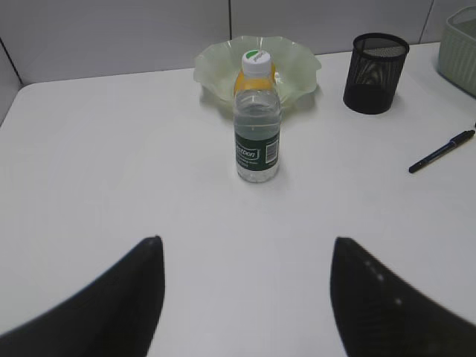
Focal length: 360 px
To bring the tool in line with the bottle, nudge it right.
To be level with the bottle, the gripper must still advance 0.316 m.
